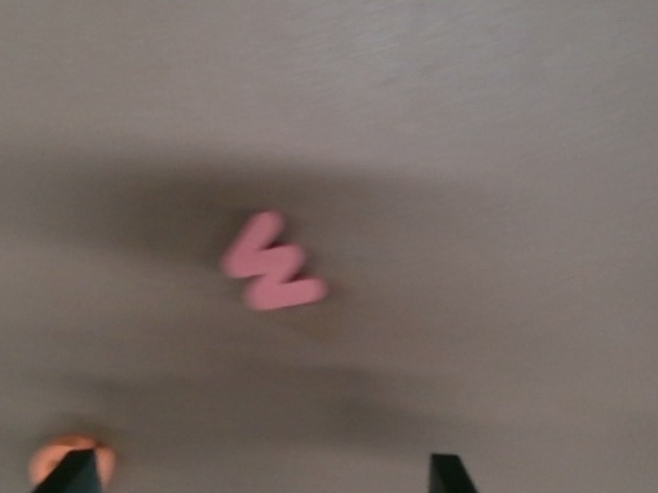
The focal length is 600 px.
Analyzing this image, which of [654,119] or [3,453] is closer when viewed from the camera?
[654,119]

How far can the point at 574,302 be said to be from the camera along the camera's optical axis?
0.219m

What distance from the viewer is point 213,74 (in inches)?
7.88

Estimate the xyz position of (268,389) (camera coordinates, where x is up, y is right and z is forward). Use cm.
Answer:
(-5.4, -2.3, 22.4)

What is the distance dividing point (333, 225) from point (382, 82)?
0.169ft

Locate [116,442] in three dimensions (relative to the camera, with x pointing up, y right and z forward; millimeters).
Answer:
(-77, -83, 228)

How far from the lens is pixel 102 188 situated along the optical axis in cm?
20.7

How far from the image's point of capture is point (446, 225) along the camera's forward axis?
21.3cm

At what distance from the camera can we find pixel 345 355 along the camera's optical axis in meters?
0.222

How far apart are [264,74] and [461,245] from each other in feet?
0.298

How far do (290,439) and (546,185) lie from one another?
5.24 inches

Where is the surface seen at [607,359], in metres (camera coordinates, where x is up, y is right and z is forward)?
(-0.042, 0.104, 0.224)

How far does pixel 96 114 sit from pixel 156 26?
3.6cm

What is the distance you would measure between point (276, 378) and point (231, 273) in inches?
1.78

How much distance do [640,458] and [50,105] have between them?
10.04 inches

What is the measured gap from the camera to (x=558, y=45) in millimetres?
200

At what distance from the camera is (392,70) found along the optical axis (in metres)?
0.201

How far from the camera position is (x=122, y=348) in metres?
0.220

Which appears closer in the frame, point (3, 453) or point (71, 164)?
point (71, 164)

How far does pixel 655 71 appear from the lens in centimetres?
20.3
